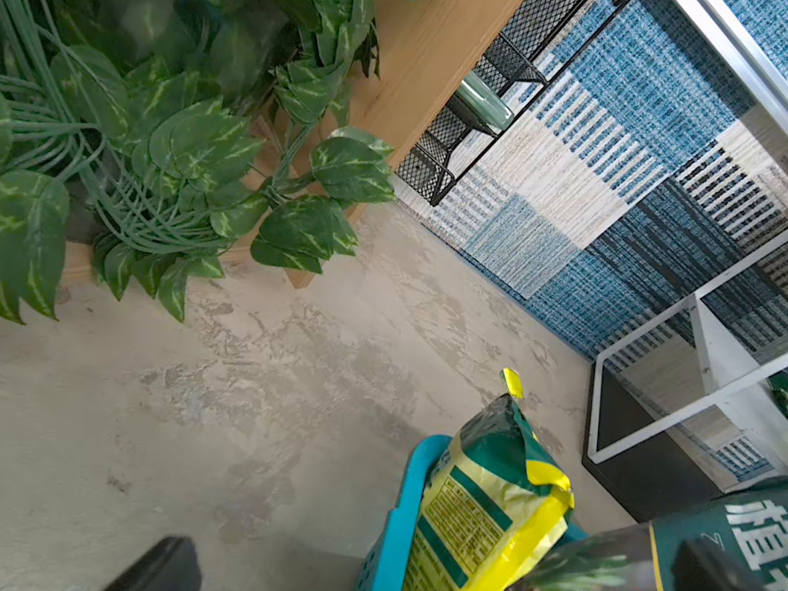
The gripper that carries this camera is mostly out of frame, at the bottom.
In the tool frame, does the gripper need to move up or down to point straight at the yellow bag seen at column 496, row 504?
down
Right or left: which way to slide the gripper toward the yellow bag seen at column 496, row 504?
right
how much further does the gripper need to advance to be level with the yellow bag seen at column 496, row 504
11.4cm
